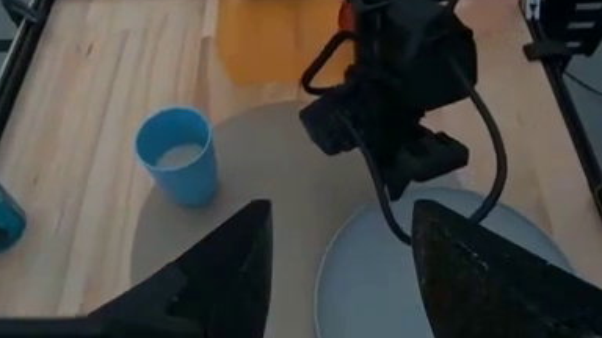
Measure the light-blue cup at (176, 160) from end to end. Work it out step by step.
Real size ≈ 10.8 cm
Opposite edges: (168, 108), (183, 205)
Size in pixels = √((183 − 168)² + (205 − 108)²) = 98 px
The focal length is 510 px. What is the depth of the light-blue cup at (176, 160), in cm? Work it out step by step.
Depth = focal length × real size ÷ size in pixels = 510 × 10.8 ÷ 98 = 56.2 cm
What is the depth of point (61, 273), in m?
0.54
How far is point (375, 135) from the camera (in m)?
0.45
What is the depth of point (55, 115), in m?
0.67
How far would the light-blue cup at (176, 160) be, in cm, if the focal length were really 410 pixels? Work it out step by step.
Depth = focal length × real size ÷ size in pixels = 410 × 10.8 ÷ 98 = 45.2 cm
